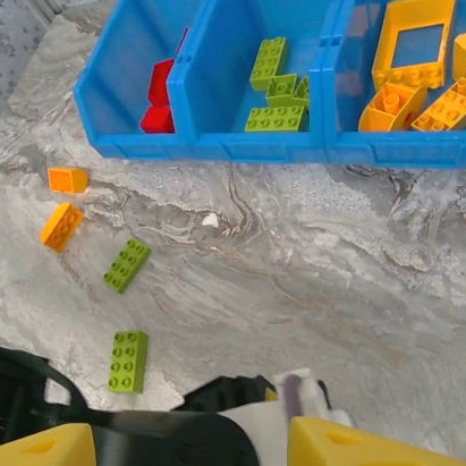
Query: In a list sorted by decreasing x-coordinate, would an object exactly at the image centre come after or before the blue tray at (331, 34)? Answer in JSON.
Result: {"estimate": "after"}
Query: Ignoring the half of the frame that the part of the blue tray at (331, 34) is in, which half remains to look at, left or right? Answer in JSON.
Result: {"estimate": "left"}
